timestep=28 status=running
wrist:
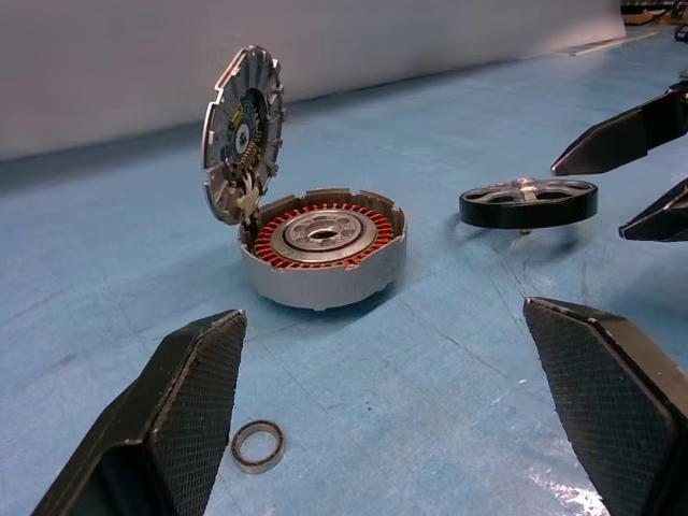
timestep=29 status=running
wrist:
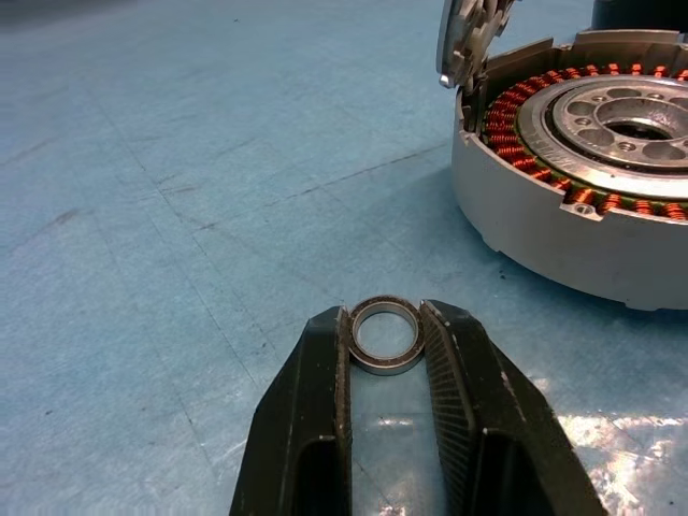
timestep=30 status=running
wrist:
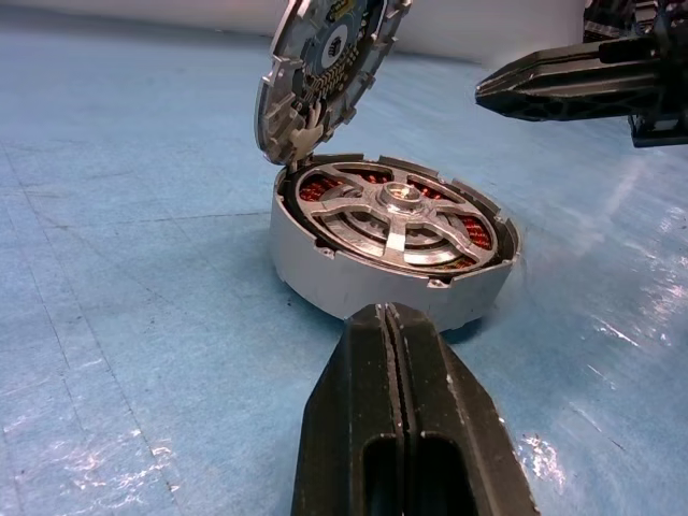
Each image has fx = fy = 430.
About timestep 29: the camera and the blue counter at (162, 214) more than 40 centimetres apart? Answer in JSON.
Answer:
{"result": false}
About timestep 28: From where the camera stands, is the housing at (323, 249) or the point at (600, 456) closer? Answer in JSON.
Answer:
{"result": "point at (600, 456)"}
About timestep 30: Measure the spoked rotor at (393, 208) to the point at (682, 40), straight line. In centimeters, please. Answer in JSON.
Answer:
{"result_cm": 13.4}
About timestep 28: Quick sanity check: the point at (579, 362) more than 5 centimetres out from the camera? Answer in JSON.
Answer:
{"result": true}
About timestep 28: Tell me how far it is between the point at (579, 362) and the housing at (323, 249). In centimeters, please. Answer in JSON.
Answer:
{"result_cm": 15.7}
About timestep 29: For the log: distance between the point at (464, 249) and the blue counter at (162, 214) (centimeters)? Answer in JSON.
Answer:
{"result_cm": 10.4}
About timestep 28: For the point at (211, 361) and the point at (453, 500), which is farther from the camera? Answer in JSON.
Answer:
{"result": "point at (453, 500)"}
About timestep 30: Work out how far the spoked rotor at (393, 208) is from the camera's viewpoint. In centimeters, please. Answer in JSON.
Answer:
{"result_cm": 15.9}
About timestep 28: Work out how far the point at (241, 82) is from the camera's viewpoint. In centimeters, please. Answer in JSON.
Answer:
{"result_cm": 19.9}
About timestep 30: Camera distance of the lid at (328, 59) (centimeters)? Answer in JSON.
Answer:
{"result_cm": 15.4}
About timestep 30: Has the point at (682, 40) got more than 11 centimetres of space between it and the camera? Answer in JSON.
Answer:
{"result": true}
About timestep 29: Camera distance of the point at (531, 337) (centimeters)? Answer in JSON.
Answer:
{"result_cm": 10.4}
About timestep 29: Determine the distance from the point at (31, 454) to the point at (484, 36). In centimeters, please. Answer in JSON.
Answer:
{"result_cm": 15.1}
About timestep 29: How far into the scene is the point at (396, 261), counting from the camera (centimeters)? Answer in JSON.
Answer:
{"result_cm": 12.4}
